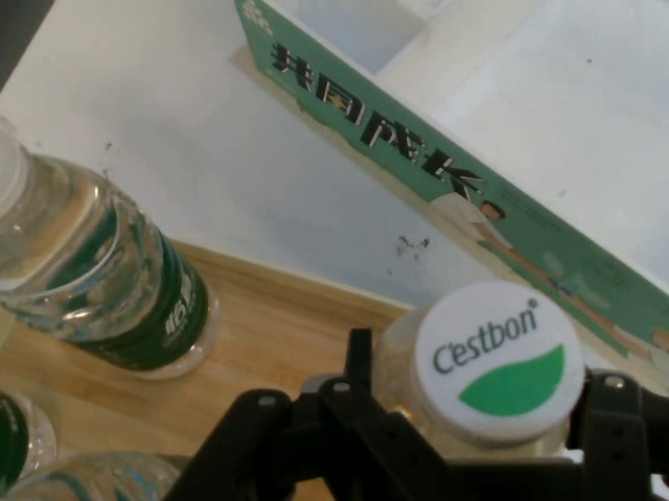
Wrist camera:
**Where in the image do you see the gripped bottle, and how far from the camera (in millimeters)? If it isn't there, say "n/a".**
(491, 365), 134 mm

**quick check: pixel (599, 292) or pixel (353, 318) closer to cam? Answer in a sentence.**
It's pixel (599, 292).

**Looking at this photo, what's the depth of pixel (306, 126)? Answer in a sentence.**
Its depth is about 392 mm.

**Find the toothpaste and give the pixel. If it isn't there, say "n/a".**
n/a

